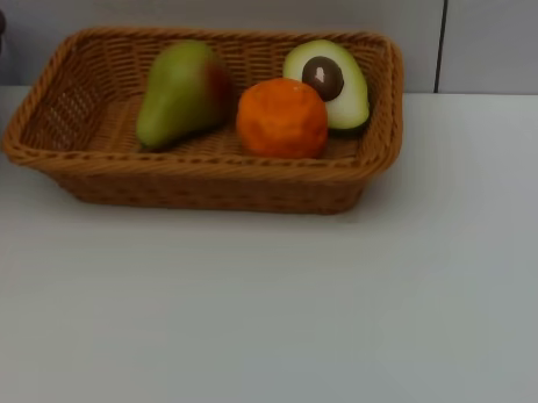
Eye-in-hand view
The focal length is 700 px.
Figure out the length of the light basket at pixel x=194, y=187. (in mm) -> approx. 296 millimetres
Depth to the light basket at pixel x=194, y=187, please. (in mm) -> approx. 533 millimetres
